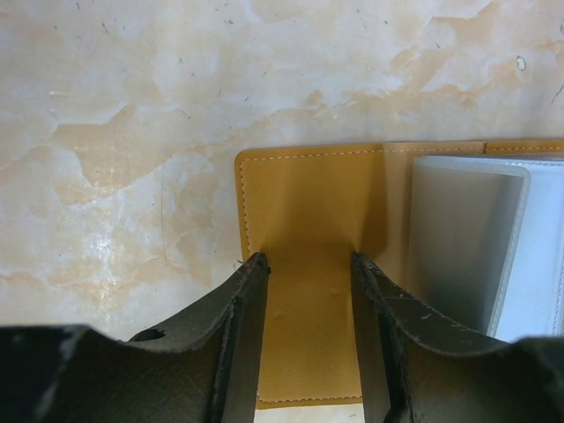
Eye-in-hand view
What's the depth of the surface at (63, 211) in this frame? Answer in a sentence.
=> The surface at (63, 211) has a depth from the camera of 150 millimeters.
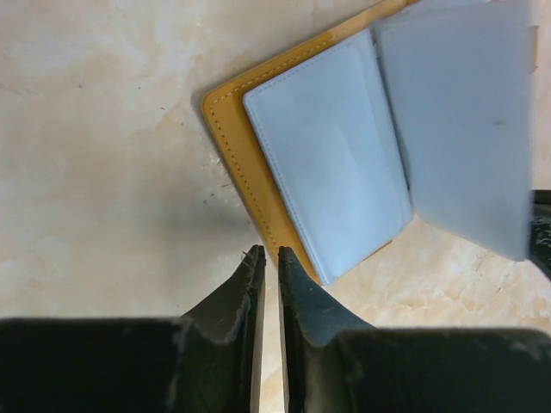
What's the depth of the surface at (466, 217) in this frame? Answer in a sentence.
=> The surface at (466, 217) has a depth from the camera of 156 millimeters.
